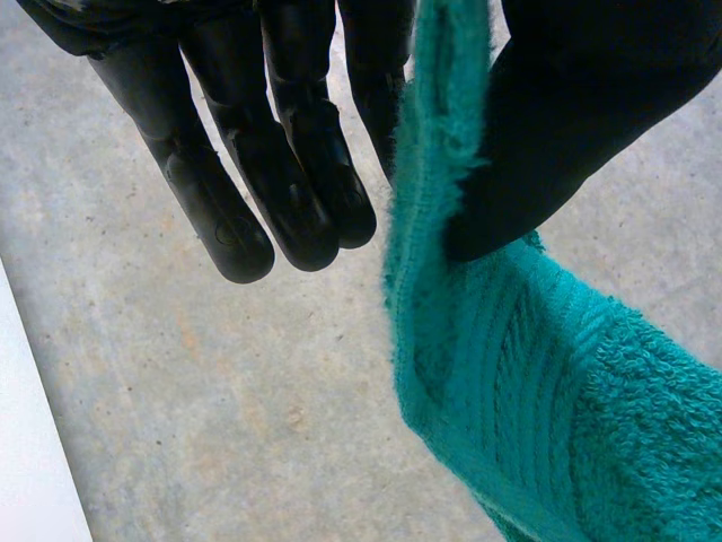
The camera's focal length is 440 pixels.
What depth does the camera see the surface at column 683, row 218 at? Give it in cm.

79.8

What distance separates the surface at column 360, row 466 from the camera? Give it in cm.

66.9

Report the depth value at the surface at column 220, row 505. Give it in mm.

647

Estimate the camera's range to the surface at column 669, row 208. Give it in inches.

31.6

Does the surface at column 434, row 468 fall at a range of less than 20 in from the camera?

No

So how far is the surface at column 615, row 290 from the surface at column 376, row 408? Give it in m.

0.456

